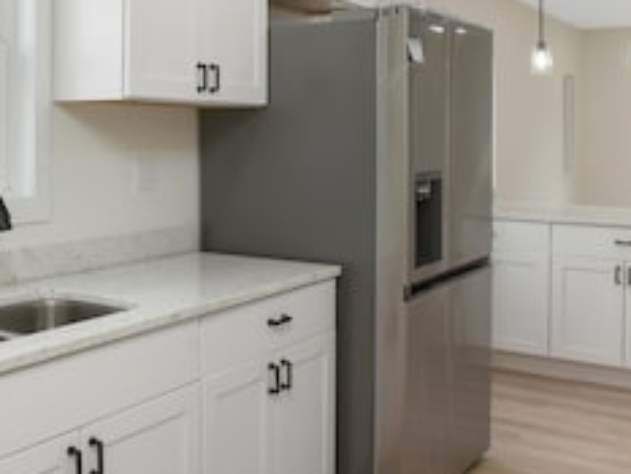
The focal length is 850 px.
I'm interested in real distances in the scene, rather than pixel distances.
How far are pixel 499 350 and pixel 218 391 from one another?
3.23m

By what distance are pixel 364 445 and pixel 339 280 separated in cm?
59

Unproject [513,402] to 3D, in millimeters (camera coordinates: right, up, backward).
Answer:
(1006, -848, -4848)

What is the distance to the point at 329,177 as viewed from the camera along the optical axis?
3.12 metres

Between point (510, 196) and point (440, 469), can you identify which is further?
point (510, 196)

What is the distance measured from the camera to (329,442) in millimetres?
3164

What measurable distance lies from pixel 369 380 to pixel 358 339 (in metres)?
0.14

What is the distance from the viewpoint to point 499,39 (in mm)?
6952

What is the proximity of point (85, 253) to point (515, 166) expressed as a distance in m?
5.08

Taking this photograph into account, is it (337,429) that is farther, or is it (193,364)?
(337,429)

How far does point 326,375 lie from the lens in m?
3.11

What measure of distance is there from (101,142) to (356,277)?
103 centimetres

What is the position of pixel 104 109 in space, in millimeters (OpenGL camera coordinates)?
(-757, 454, -2924)

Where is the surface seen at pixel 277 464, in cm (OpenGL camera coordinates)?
(-14, -72, -284)

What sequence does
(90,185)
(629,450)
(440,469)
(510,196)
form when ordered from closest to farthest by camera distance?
(90,185)
(440,469)
(629,450)
(510,196)

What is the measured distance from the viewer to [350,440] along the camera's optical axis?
3198mm

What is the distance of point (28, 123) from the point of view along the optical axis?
2633mm

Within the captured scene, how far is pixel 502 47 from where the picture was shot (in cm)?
698

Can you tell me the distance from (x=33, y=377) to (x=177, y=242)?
153cm

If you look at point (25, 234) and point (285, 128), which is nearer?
point (25, 234)

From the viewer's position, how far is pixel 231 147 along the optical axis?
3358 millimetres

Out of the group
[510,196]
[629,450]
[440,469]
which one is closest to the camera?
[440,469]

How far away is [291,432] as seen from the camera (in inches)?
115
